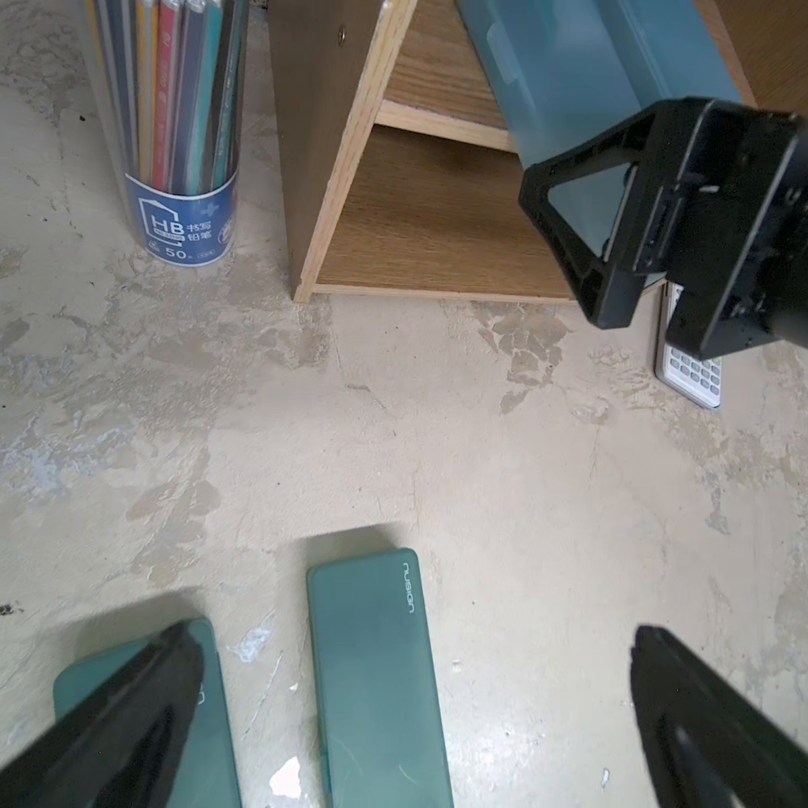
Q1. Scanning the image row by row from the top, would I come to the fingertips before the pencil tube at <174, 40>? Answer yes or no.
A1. No.

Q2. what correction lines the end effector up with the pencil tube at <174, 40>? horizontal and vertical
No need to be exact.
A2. 9 cm left; 12 cm up.

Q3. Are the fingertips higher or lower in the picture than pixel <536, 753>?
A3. Higher.

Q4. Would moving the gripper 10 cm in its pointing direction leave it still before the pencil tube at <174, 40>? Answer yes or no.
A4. Yes.

